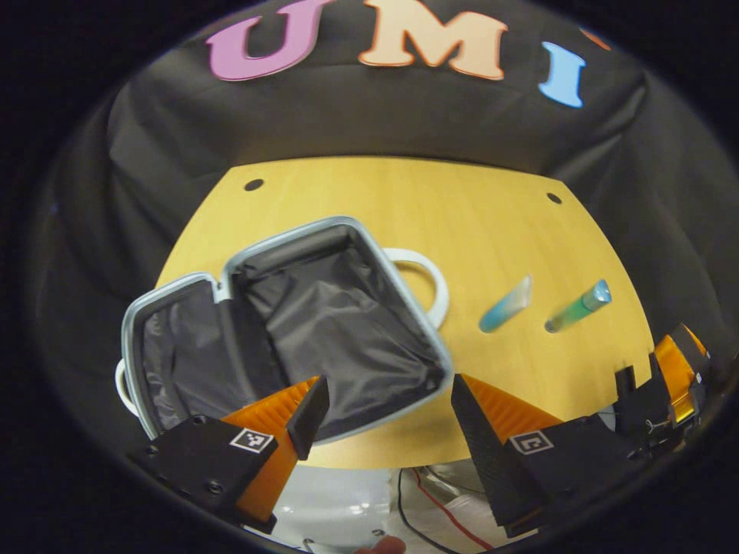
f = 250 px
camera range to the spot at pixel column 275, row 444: 6 cm
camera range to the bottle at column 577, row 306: 25 cm
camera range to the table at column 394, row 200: 50 cm
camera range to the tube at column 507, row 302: 27 cm
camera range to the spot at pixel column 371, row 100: 43 cm
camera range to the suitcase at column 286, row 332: 32 cm
